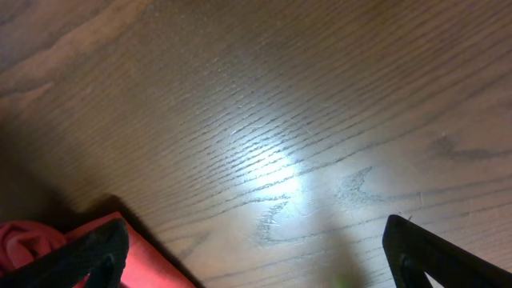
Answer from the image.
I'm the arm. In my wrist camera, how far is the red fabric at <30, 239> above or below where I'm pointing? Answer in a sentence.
Offset is 9.6cm down.
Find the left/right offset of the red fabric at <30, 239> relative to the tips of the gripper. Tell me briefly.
About 19.2cm to the left, I think.
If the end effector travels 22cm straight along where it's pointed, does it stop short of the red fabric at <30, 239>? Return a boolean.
False
